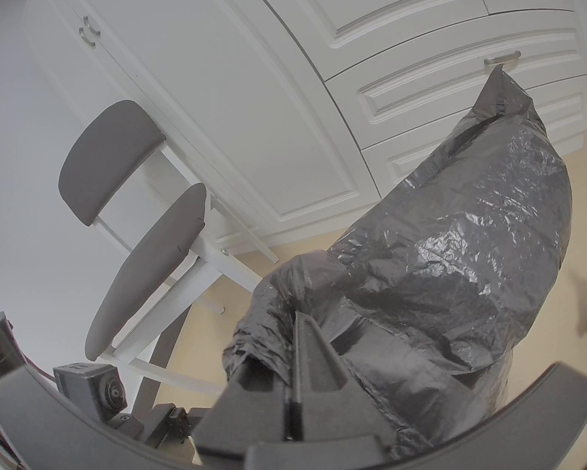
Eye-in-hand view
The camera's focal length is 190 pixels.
How do point [171, 200] and point [424, 145] compare, which is closer to the camera?
A) point [171, 200] B) point [424, 145]
Answer: B) point [424, 145]
How do point [342, 98] and point [193, 165] compare, which is closer to the camera?
A) point [342, 98] B) point [193, 165]
Answer: A) point [342, 98]
How do point [147, 282] and point [264, 110] compare, which is closer to the camera?
A) point [147, 282] B) point [264, 110]
Answer: A) point [147, 282]
depth from camera for point [266, 207]
A) 262 mm B) 648 mm C) 412 mm D) 167 mm
Answer: B) 648 mm
